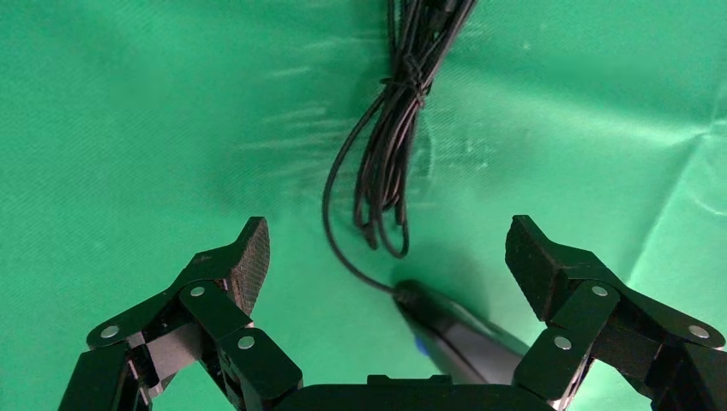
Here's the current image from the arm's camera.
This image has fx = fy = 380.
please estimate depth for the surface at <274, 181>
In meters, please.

0.15 m.

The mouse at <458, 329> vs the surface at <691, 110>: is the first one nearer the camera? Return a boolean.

True

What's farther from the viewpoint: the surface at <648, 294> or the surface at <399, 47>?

The surface at <648, 294>.

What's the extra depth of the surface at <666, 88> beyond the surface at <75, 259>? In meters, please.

0.03 m.

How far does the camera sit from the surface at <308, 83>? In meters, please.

0.14 m.

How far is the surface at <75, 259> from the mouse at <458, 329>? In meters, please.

0.16 m.

